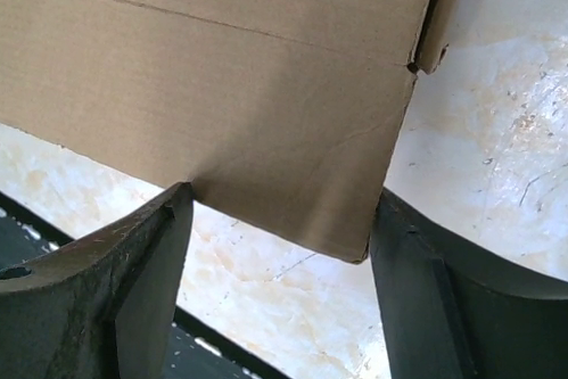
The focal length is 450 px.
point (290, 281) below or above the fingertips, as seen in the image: below
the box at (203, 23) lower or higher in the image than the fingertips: higher
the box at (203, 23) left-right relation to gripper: left
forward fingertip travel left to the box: 0.034 m
